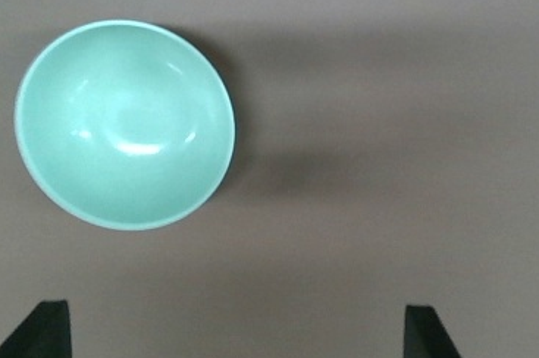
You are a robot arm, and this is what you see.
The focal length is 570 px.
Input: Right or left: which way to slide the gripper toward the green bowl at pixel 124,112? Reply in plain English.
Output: With respect to the fingers, the green bowl at pixel 124,112 is located on the left.
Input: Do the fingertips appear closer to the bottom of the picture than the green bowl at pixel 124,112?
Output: Yes.
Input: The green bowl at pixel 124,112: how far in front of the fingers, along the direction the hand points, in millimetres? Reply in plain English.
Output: The forward offset of the green bowl at pixel 124,112 from the gripper's fingertips along the gripper's axis is 240 mm.
